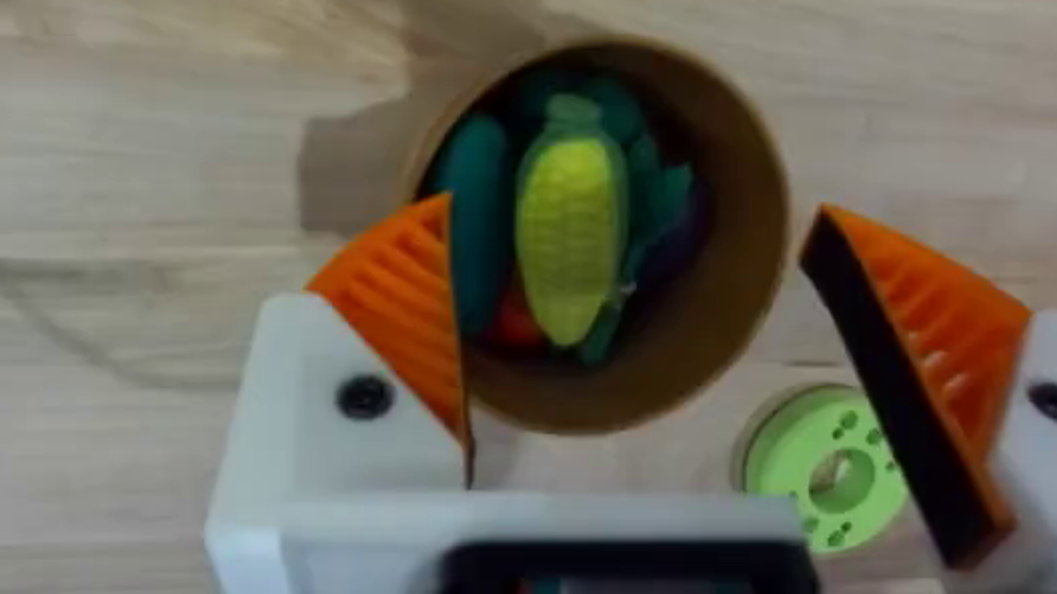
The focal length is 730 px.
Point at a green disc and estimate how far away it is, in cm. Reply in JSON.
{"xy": [817, 455], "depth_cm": 37.7}
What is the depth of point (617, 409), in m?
0.274
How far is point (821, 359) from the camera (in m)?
0.379
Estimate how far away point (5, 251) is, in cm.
31.1
